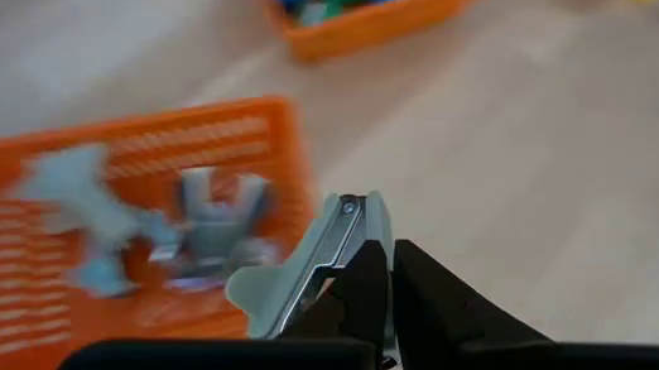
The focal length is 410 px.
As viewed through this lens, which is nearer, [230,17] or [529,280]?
[529,280]

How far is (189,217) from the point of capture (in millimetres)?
208

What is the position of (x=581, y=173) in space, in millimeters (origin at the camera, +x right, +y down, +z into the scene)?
(176, -8, 276)

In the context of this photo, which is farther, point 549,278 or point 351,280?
point 549,278

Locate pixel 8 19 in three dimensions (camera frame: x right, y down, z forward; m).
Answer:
(-0.208, -0.107, 0.272)

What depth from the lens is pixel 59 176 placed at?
0.20 m

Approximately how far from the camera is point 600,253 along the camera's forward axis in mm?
263

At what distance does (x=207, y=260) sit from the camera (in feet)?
0.69

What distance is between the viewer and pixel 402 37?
0.958 feet

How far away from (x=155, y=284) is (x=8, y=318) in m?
0.06

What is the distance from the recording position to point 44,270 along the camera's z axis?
20.4 centimetres

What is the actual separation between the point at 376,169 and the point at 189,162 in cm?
11.5

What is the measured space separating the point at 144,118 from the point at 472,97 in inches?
8.30

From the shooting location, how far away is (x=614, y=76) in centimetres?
29.8

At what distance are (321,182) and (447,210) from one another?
0.276 feet

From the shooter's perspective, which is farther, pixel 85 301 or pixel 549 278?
pixel 549 278

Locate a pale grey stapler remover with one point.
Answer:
(290,280)

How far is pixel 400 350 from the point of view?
0.09 meters
